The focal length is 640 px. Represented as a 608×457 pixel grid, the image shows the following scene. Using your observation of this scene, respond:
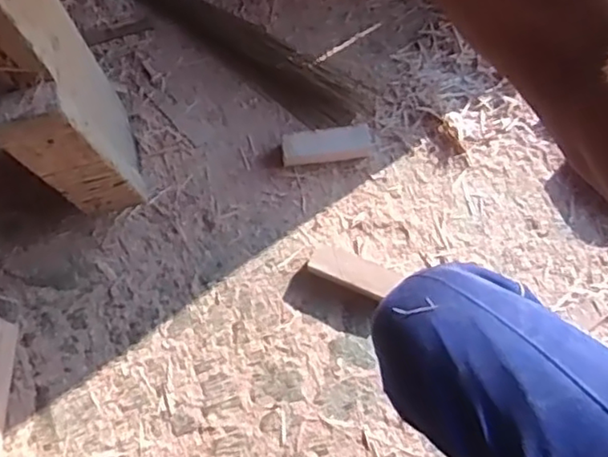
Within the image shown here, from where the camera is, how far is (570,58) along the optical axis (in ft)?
0.97

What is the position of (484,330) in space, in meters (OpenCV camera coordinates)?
(0.140, 0.079, 0.501)

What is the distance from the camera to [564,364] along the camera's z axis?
49.1cm

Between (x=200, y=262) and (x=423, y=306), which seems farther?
(x=200, y=262)

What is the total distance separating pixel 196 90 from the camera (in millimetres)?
898

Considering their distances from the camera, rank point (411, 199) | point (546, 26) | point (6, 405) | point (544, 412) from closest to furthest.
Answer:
point (546, 26) → point (544, 412) → point (6, 405) → point (411, 199)

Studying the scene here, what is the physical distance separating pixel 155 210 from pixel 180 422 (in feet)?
0.87

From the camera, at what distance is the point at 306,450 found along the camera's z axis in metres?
0.74

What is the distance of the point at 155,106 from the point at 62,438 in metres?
0.44

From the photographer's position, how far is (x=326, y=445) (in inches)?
29.29

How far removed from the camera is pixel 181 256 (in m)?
0.82

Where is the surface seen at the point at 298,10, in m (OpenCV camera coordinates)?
(-0.008, -0.327, 0.946)

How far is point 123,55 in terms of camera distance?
2.979 ft

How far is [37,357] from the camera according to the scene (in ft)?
2.54

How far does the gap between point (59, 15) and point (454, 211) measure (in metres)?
0.53

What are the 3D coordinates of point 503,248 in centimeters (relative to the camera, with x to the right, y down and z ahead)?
(25.5, 2.6, 82.6)

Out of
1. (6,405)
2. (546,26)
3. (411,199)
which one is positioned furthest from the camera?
(411,199)

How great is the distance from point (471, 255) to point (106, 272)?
464 mm

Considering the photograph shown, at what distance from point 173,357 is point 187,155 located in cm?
26.7

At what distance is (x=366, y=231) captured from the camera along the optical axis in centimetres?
83.3

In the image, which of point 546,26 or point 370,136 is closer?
point 546,26

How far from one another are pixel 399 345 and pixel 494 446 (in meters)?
0.10

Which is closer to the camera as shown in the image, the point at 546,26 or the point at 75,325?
the point at 546,26
